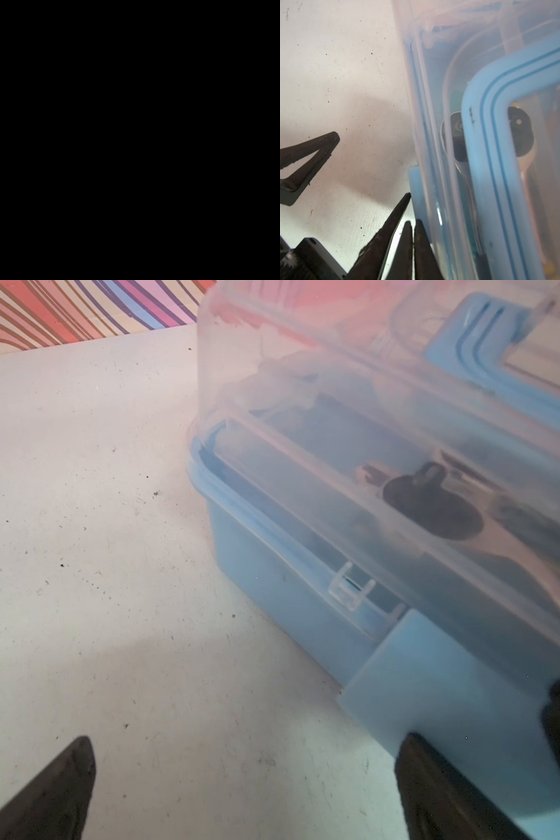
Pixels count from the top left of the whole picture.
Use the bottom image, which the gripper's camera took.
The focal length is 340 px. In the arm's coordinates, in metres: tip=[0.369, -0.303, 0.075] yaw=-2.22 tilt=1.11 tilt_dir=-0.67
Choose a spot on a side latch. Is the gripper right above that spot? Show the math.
Side latch: pixel (402, 676)
Spot straight below the gripper: (235, 786)
Error right in the picture ≈ 0.043 m
Error up in the picture ≈ 0.015 m
Picture right, in the arm's axes = (cos(yaw), sin(yaw)) = (cos(-2.22), sin(-2.22)) = (-0.605, -0.797)
Picture up, in the arm's axes = (-sin(yaw), cos(yaw)) = (0.797, -0.605)
Move = error right * picture right + error up * picture up = 0.043 * (-0.605, -0.797) + 0.015 * (0.797, -0.605) = (-0.014, -0.043) m
Goal = tip + move = (0.369, -0.303) + (-0.014, -0.043) = (0.355, -0.346) m
Length of the move = sqrt((-0.014)^2 + (-0.043)^2) = 0.045 m
Lined up (within 0.02 m)? 0.045 >= 0.02, so no
